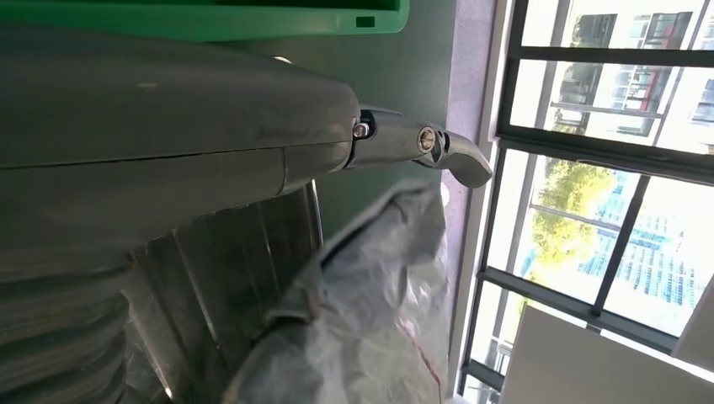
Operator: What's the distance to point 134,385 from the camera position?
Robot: Approximately 24.5cm
